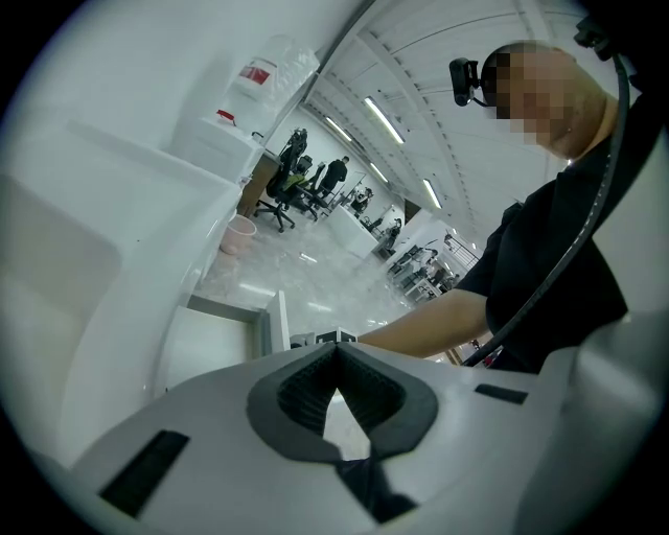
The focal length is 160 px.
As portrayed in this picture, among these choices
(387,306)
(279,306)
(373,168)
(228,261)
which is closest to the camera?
(279,306)

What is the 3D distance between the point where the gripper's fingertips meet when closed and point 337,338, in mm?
162

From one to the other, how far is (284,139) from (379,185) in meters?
3.335

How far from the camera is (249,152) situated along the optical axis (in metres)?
0.513

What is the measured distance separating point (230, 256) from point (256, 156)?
86.3 centimetres

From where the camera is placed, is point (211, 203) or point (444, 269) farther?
point (444, 269)

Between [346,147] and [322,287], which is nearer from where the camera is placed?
[322,287]

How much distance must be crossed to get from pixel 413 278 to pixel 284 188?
4.191 meters

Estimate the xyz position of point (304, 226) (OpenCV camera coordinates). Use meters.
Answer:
(-0.565, -0.789, 2.917)

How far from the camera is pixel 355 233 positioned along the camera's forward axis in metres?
3.450

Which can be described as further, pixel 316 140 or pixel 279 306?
pixel 316 140

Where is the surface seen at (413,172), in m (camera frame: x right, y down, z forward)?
(2.458, -2.972, 4.232)

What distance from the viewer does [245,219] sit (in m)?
1.219

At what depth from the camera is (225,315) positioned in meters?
0.345

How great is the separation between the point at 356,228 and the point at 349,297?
75.45 inches

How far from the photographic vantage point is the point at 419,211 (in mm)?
4849

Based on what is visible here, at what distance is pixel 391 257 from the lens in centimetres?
480.7

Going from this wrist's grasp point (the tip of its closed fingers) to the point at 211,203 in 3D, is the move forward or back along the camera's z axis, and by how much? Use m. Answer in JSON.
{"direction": "forward", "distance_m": 0.070}

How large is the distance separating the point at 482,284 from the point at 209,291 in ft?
4.090

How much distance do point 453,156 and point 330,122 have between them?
3.712 meters

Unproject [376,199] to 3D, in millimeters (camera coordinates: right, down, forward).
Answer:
(1375, -2250, 4851)

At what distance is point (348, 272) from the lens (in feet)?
8.848

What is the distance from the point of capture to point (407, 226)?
4.939m

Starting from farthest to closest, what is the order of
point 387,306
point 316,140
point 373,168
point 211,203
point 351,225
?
point 373,168 > point 316,140 > point 351,225 > point 387,306 > point 211,203

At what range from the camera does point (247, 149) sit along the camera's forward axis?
1.657 feet

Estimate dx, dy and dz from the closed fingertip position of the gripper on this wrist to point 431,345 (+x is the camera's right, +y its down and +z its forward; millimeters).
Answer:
(176, 94, 148)

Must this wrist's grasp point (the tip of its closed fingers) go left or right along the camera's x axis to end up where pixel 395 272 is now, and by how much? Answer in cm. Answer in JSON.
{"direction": "right", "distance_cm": 182.9}
